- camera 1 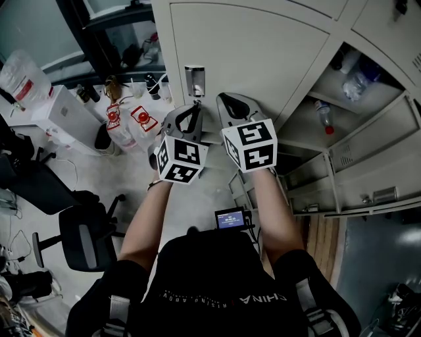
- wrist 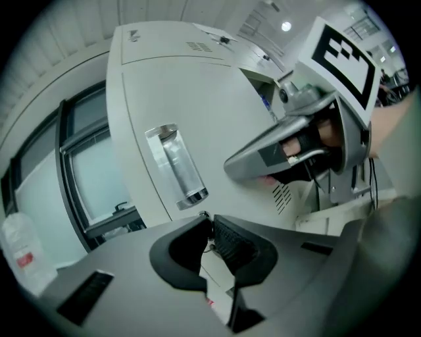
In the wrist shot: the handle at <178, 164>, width 1.6 inches
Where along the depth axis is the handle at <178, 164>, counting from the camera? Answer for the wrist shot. 4.6 inches
